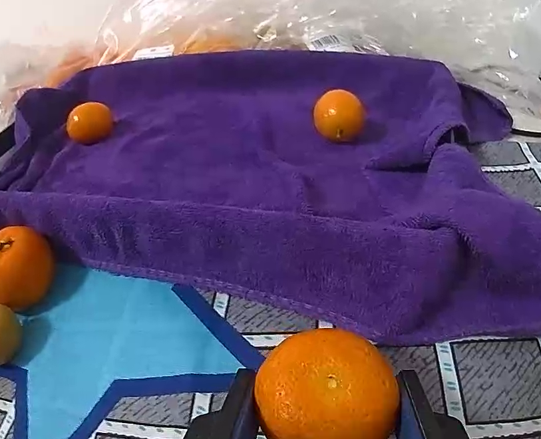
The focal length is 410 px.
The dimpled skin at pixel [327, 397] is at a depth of 3.6 inches.
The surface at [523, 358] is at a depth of 4.8 inches.
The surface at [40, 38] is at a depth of 19.1 inches.
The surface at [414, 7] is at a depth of 13.2 inches.
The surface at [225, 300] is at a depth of 6.4 inches.
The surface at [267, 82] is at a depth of 12.4 inches.
